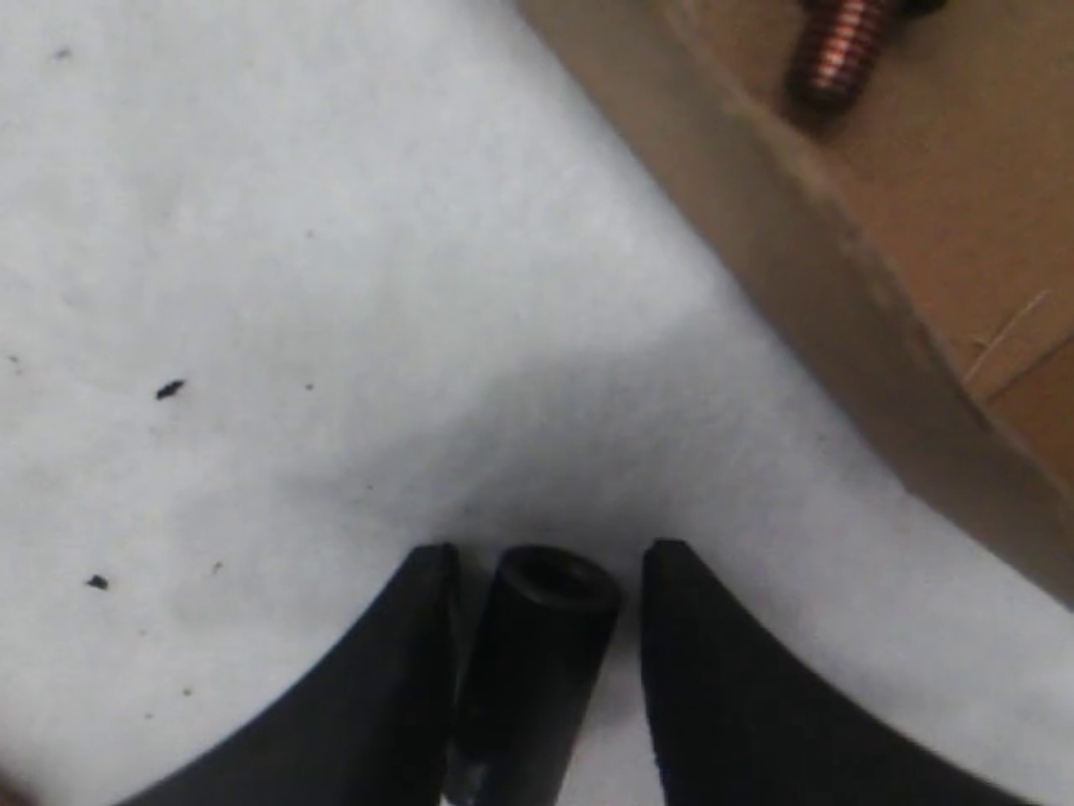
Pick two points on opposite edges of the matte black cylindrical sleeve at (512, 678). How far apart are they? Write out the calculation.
Actual size ≈ 1.6 cm
Endpoints: (470, 665), (586, 701)
Size in the image = sqrt((586 - 470)^2 + (701 - 665)^2) = 121 px
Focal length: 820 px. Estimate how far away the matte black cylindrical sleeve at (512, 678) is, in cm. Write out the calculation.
Depth = focal length * actual size / size in the image = 820 * 1.6 / 121 = 10.8 cm
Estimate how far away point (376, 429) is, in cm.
12.1
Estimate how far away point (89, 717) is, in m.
0.127
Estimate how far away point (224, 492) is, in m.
0.121
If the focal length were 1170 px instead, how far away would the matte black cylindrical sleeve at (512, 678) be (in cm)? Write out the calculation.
Depth = focal length * actual size / size in the image = 1170 * 1.6 / 121 = 15.5 cm
